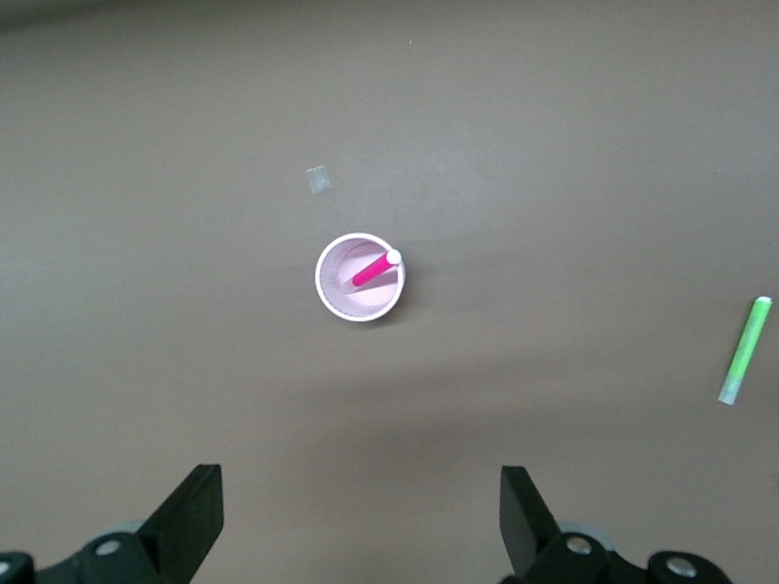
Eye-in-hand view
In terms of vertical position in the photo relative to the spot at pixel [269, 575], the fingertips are further up.
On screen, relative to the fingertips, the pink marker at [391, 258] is higher.
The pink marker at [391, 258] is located 317 mm from the end effector's fingertips.
